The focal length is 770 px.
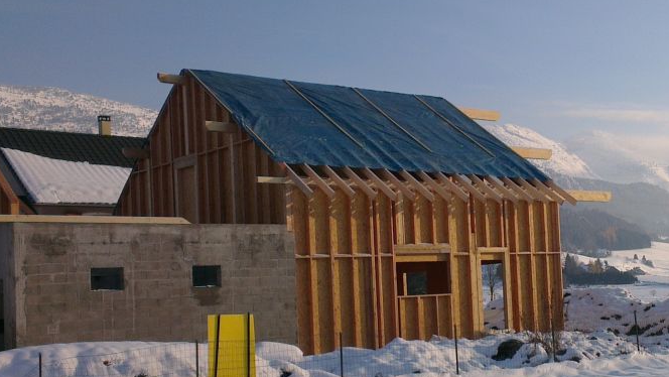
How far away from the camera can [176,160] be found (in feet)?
73.7

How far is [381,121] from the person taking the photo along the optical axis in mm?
22600

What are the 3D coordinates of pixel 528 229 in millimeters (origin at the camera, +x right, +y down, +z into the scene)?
(5440, 1129, 21042)

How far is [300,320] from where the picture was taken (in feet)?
57.4

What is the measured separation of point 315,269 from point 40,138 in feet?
68.2

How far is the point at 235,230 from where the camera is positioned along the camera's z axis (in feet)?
55.3

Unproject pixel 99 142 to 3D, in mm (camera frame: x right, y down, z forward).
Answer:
(-9993, -1889, 34865)

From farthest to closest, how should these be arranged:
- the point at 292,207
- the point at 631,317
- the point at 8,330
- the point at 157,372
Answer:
the point at 631,317
the point at 292,207
the point at 8,330
the point at 157,372

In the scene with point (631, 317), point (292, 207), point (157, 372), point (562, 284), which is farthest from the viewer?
point (631, 317)

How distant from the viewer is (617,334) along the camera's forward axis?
22.5 meters

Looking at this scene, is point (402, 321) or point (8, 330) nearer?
point (8, 330)

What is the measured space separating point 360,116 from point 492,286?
25662mm

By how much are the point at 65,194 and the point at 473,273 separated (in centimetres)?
1591

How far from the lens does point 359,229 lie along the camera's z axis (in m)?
18.6

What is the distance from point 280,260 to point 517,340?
18.2ft

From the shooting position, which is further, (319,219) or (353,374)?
(319,219)

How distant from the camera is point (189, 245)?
53.5 ft

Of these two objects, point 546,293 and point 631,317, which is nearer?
point 546,293

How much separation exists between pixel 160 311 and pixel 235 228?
2.37 meters

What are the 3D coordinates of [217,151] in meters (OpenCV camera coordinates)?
(-3.00, -0.93, 20.70)

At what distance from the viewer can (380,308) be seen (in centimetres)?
1850

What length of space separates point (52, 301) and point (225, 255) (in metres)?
3.49

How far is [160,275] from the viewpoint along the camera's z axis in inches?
625
